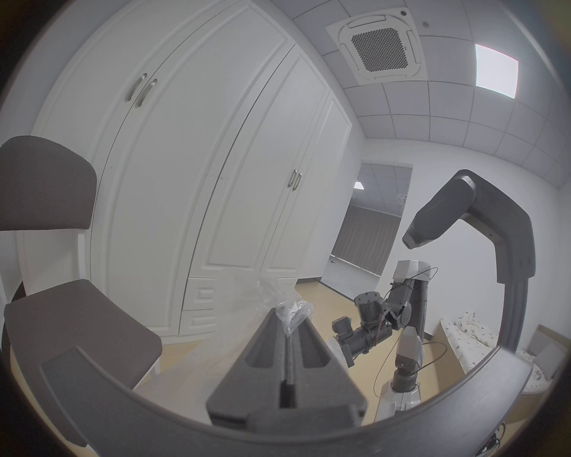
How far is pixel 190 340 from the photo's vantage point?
658mm

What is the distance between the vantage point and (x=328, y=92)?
0.80 meters

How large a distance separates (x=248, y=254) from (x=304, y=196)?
0.49 m

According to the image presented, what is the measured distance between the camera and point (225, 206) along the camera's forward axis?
62.1cm

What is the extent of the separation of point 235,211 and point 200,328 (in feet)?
2.16

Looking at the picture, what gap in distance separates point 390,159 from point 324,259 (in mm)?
2116

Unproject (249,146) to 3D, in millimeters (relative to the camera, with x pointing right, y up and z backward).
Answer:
(-152, 356, -607)

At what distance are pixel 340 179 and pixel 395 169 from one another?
6.297 ft

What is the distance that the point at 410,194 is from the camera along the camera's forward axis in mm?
1912

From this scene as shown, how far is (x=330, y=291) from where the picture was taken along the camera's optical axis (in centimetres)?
244.1

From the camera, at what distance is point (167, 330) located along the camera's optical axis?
21.66 inches

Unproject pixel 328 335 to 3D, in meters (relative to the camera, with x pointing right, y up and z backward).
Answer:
(0.389, -0.955, -1.201)

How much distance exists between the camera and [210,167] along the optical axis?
527 millimetres

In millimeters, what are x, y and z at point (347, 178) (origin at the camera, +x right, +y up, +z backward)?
(1061, 869, -2462)

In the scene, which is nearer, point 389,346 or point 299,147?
point 299,147

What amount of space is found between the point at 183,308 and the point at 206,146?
70.4cm

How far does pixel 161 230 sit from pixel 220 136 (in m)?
0.41

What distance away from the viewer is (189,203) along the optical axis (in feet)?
1.69

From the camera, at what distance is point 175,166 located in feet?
1.45

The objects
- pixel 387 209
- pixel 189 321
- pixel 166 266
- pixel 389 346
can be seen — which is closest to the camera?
pixel 166 266

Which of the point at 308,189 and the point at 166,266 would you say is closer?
the point at 166,266

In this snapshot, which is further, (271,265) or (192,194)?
(271,265)

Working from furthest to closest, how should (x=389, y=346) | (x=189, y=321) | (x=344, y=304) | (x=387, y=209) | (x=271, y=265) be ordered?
(x=387, y=209) → (x=344, y=304) → (x=389, y=346) → (x=271, y=265) → (x=189, y=321)
